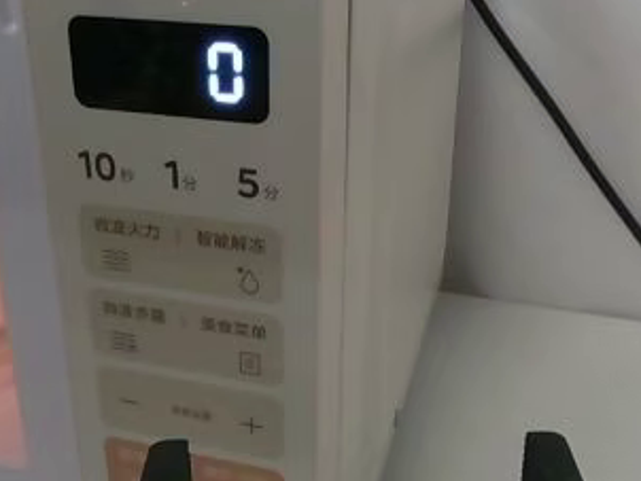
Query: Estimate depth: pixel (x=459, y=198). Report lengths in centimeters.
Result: Around 52.4 centimeters.
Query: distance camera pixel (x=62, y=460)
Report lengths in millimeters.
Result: Maybe 274 millimeters.
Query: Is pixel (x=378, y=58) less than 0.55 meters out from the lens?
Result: Yep.
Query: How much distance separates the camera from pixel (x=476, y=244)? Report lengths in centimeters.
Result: Depth: 53.6 centimeters.
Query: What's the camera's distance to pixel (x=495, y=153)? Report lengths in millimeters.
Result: 503 millimeters or so.
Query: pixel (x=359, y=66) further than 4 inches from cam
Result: Yep.
